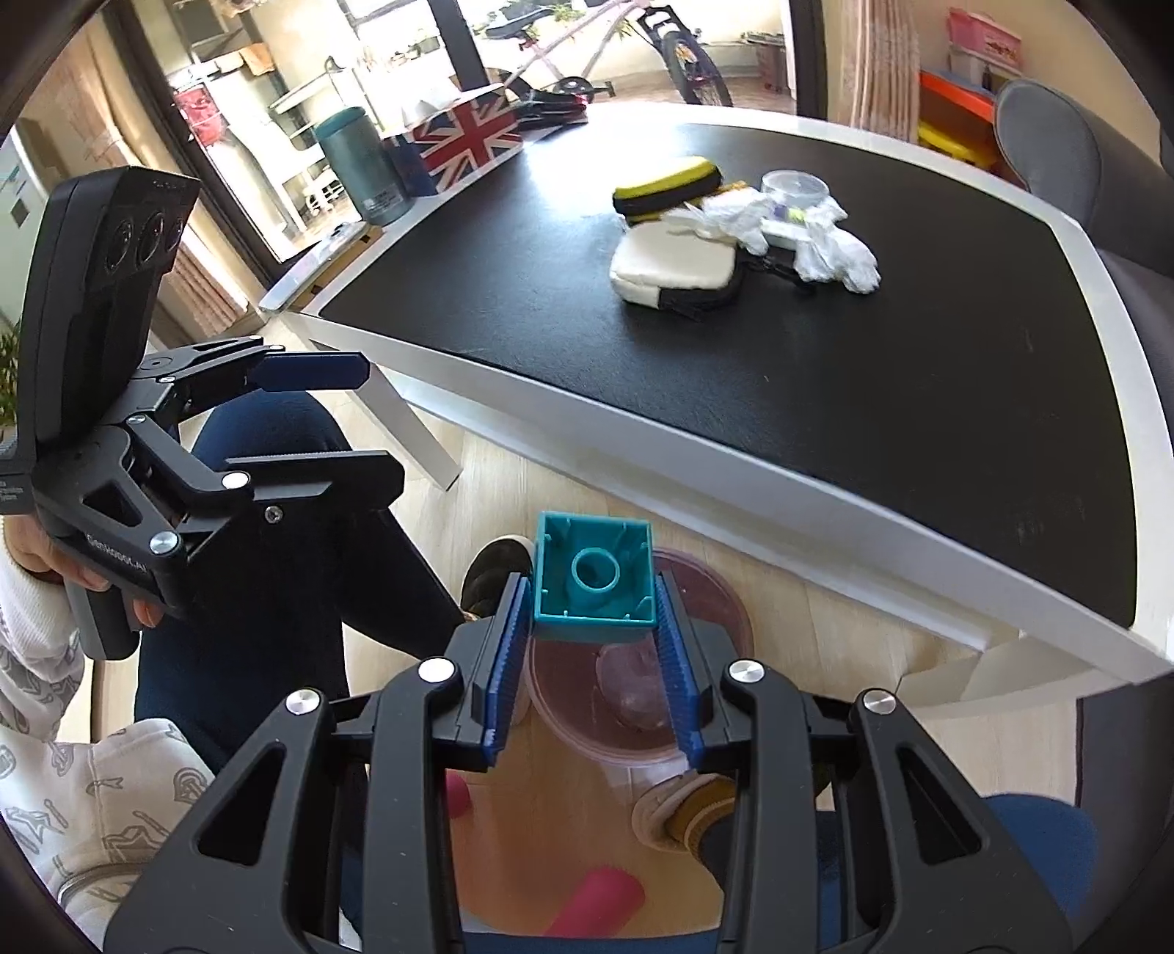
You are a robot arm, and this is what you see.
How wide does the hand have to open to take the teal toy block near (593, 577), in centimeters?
About 3.1cm
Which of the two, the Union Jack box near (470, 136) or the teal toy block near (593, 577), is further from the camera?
The Union Jack box
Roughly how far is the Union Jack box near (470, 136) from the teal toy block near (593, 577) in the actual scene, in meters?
About 0.559m
